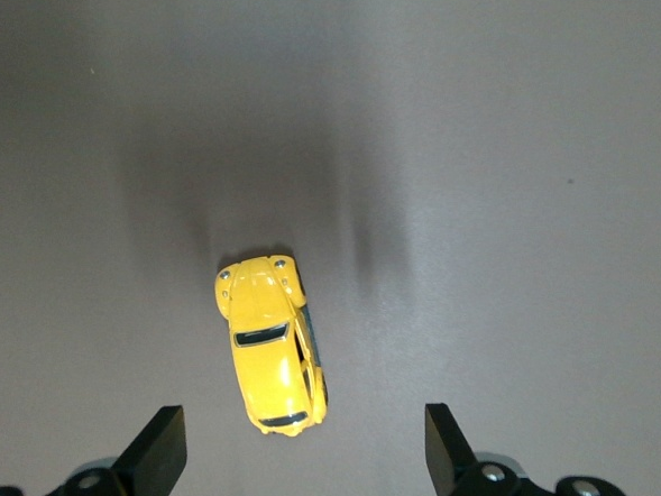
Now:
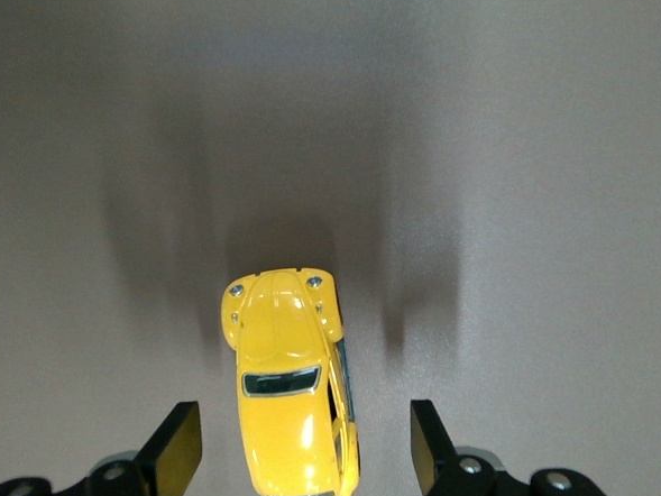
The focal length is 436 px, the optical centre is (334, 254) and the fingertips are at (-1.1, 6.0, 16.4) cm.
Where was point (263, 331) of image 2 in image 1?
[246, 302]
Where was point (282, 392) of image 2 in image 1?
[263, 342]
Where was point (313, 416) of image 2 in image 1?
[286, 357]
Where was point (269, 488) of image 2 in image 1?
[260, 413]
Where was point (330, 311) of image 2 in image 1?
[293, 284]
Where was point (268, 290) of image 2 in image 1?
[248, 273]
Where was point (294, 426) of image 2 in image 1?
[273, 365]
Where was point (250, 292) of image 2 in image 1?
[235, 275]
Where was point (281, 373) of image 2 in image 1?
[261, 329]
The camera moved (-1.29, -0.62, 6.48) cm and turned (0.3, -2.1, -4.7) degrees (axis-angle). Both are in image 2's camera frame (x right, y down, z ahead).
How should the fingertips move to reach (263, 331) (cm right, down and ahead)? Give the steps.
In image 1: (246, 302)
Lens distortion: small
With the camera's turn undone = (246, 302) rotated by (-0.3, 2.1, 4.7) degrees = (259, 297)
Disparity in y = 297 - 331 = -34 px
Pixels from centre = 297 - 254 = 43 px
Depth = (focal length * move down - pixels from centre * move ahead) / disparity = (436 * (-0.62) - 43 * 6.48) / (-34) = (-270.32 - 278.64) / (-34) = -548.96 / (-34) = 16.1 cm
Right of the camera = (x - centre x) * depth / focal length = (263 - 334) * 16.1 / 436 = -2.6 cm
Down from the camera = (y - centre y) * depth / focal length = (331 - 254) * 16.1 / 436 = 2.8 cm
From the fingertips = (right, down, depth) - fingertips = (-2.6, 2.8, 16.1) - (-1.1, 6.0, 16.4) = (-1.5, -3.2, -0.3) cm
If I closed now, would that point be between the fingertips? no
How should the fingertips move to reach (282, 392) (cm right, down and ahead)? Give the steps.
In image 1: (263, 342)
Lens distortion: small
With the camera's turn undone = (263, 342) rotated by (-0.3, 2.1, 4.7) degrees = (272, 338)
Disparity in y = 338 - 392 = -54 px
Pixels from centre = 338 - 254 = 84 px
Depth = (focal length * move down - pixels from centre * move ahead) / disparity = (436 * (-0.62) - 84 * 6.48) / (-54) = (-270.32 - 544.32) / (-54) = -814.64 / (-54) = 15.1 cm
Right of the camera = (x - centre x) * depth / focal length = (282 - 334) * 15.1 / 436 = -1.8 cm
Down from the camera = (y - centre y) * depth / focal length = (392 - 254) * 15.1 / 436 = 4.8 cm
From the fingertips = (right, down, depth) - fingertips = (-1.8, 4.8, 15.1) - (-1.1, 6.0, 16.4) = (-0.7, -1.2, -1.3) cm
If I closed now, would that point be between the fingertips? maybe
